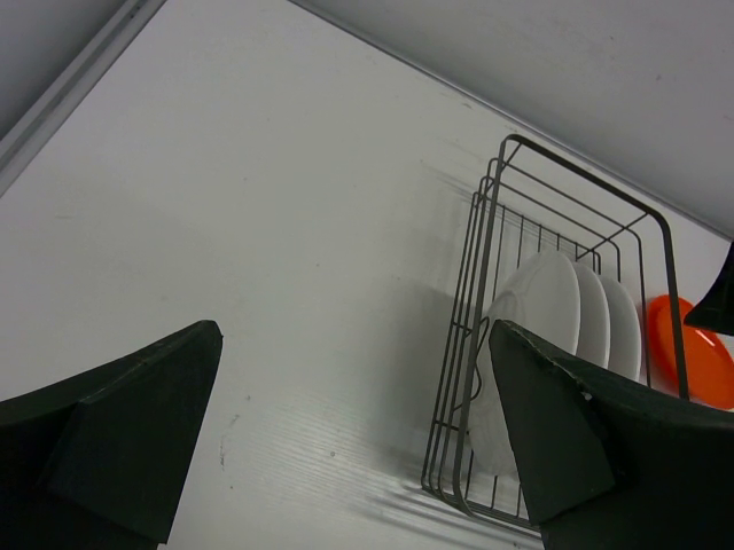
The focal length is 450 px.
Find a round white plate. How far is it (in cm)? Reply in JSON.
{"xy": [625, 354], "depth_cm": 31.6}
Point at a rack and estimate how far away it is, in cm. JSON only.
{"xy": [523, 212], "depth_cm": 60.9}
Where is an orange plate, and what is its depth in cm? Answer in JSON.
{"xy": [709, 366], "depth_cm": 61.9}
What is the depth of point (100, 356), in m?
0.36
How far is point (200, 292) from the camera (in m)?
0.41
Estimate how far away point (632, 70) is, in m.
0.62
